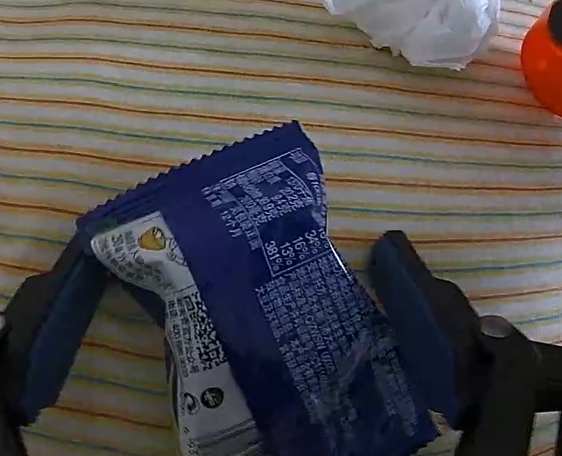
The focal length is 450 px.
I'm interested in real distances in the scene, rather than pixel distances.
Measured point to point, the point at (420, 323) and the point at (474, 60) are 11.3 cm apart.
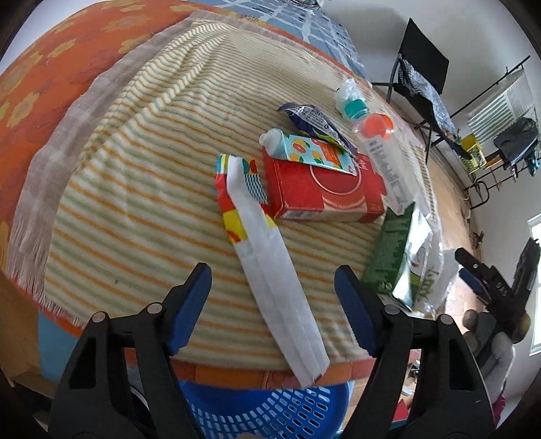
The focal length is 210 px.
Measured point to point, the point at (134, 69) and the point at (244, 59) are 14.9 cm apart.
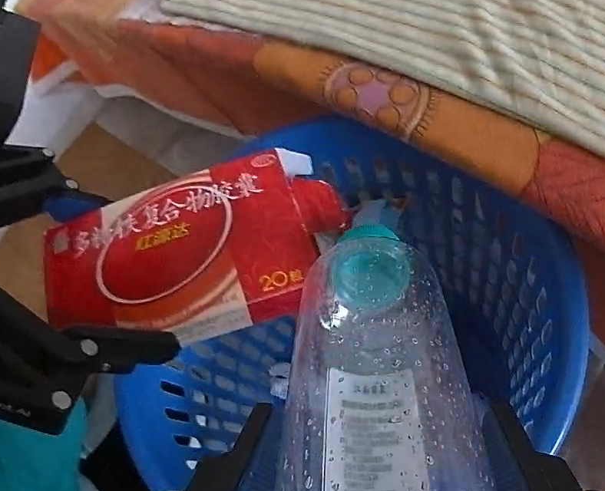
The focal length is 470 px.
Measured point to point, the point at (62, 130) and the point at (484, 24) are 88.7 cm apart.
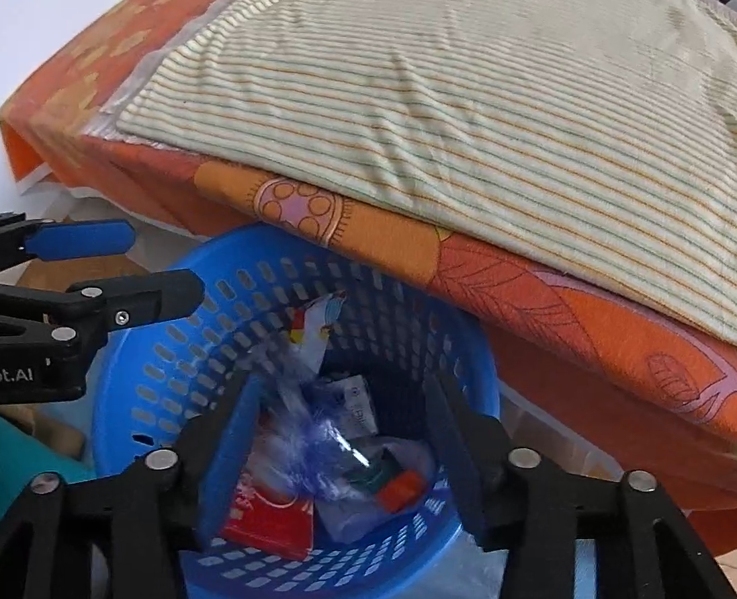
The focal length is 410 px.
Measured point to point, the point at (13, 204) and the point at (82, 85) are 46.0 cm apart.
